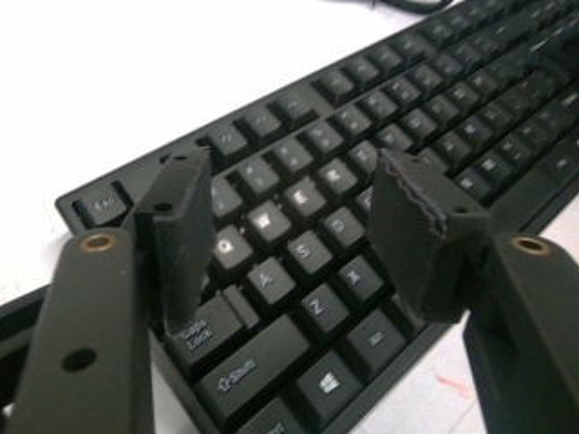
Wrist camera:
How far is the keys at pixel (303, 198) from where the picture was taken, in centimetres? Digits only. 16.0
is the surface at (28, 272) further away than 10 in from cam No
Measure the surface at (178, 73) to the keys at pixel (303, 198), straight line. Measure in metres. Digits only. 0.104
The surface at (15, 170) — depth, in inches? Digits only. 6.3
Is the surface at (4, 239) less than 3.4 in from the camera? No
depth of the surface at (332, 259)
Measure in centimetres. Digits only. 15.0
